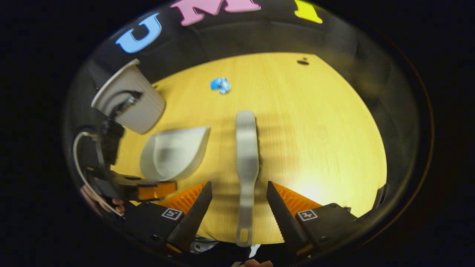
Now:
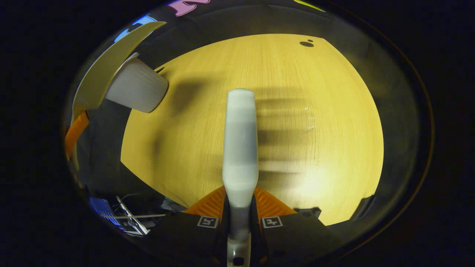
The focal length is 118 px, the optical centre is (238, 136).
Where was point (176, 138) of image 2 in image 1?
hidden
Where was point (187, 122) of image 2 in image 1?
hidden
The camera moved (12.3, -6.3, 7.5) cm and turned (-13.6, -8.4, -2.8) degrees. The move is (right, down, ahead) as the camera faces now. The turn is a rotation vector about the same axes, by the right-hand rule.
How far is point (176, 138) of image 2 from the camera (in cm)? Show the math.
In image 1: hidden, so can't triangulate
Estimated depth ≈ 30.4 cm
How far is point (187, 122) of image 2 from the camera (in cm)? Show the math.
In image 1: hidden, so can't triangulate
Estimated depth ≈ 30.3 cm
